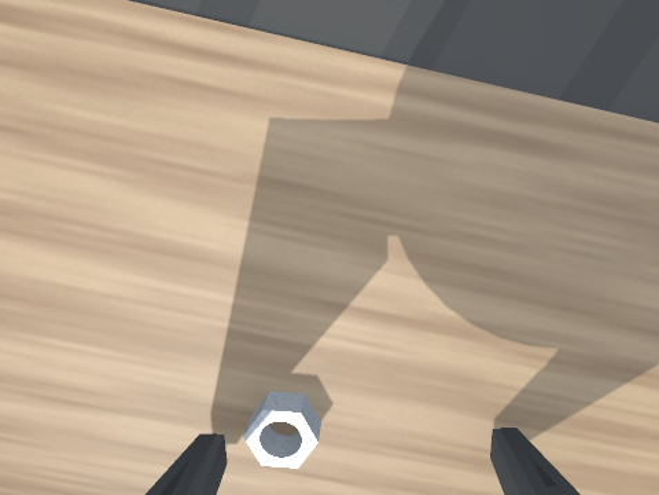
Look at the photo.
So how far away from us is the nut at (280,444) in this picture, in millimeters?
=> I'd estimate 125 mm.
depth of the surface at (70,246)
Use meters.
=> 0.119 m, roughly.
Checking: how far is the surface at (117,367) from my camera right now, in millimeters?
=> 127 mm from the camera.
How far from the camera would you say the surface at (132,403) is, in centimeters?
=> The surface at (132,403) sits about 12.9 cm away.
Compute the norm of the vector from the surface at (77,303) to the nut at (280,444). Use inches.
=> My estimate is 2.4 in.
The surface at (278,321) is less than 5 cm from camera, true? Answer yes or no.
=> no
